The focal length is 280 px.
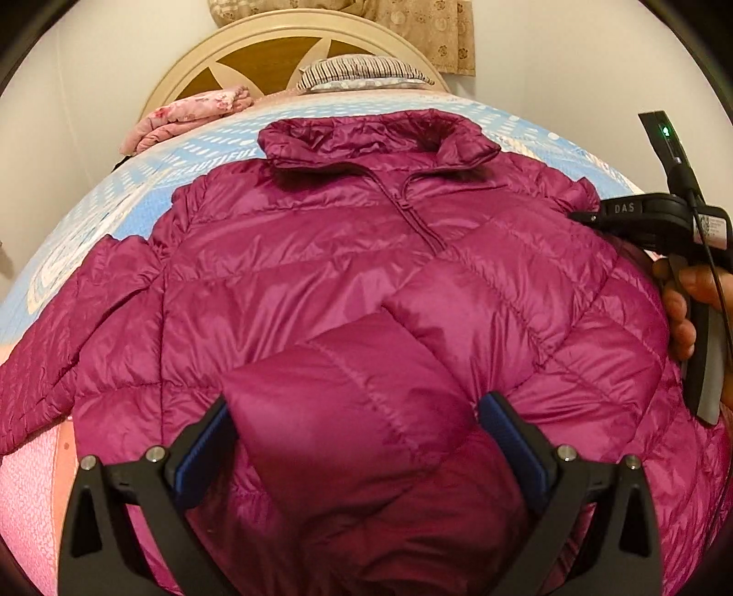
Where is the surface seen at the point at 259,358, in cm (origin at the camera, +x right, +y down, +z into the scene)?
(-4.0, 1.8, 10.8)

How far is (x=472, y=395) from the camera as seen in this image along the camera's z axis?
0.097 metres

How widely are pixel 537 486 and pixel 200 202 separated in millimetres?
258

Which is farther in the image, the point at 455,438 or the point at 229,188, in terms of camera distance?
the point at 229,188

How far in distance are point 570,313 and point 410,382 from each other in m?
0.092

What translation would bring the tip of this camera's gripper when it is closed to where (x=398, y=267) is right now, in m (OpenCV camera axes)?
(0.020, -0.056, 0.001)

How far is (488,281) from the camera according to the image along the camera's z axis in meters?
0.119

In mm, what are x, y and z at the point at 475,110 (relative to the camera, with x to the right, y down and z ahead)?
(324, -558, 573)

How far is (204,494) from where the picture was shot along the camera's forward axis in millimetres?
65

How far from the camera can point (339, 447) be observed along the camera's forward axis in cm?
7.2

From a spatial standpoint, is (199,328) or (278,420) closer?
(278,420)

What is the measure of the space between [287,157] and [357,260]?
0.106 meters

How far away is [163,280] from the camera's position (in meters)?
0.136

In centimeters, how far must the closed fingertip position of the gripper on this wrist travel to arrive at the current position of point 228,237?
11.9

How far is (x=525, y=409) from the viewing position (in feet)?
0.302

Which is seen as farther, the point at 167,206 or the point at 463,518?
the point at 167,206

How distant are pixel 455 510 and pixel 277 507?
2.14 inches

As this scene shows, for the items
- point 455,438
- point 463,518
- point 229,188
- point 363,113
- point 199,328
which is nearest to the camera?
point 463,518

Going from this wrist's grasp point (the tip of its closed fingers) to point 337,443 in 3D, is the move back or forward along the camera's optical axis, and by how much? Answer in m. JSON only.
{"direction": "back", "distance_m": 0.058}

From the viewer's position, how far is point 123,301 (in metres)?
0.125

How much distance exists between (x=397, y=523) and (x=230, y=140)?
62.6cm

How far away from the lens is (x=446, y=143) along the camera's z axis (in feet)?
0.726

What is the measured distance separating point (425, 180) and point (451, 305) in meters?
0.144

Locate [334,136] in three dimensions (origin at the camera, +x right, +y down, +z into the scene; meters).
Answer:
(-0.026, -0.195, 0.266)

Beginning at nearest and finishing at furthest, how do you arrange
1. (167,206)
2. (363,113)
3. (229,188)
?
(229,188) → (167,206) → (363,113)

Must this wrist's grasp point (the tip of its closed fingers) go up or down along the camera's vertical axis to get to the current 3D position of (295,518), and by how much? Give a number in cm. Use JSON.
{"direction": "down", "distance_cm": 2.8}

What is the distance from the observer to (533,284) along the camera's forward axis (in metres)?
0.118
